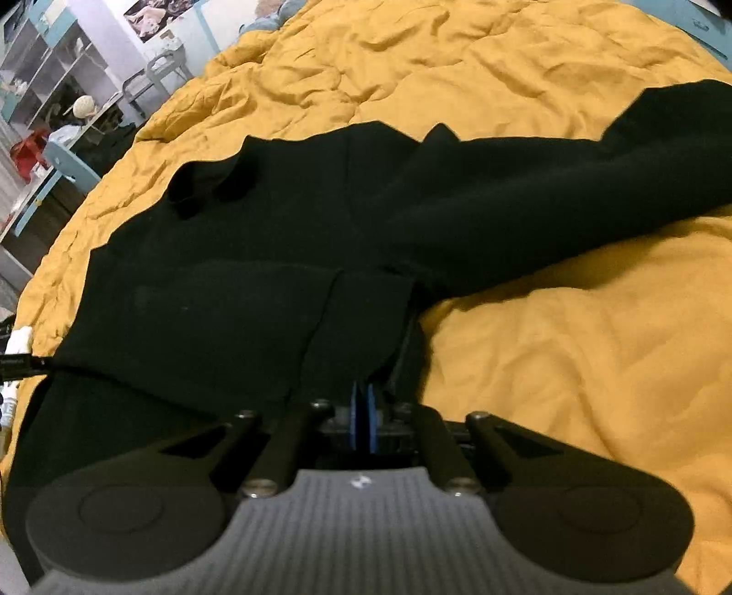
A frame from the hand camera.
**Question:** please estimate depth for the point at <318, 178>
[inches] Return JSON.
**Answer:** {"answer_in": 12}

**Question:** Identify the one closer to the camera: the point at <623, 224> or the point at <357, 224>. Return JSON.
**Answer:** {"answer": "point at <623, 224>"}

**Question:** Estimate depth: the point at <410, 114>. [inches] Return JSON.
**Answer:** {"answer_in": 13}

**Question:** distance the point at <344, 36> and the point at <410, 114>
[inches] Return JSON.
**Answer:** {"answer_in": 11}

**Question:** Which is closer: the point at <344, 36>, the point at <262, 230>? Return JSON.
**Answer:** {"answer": "point at <262, 230>"}

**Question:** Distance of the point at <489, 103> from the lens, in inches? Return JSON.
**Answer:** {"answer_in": 11}

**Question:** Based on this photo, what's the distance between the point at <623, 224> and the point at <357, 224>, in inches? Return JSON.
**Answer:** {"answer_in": 7}

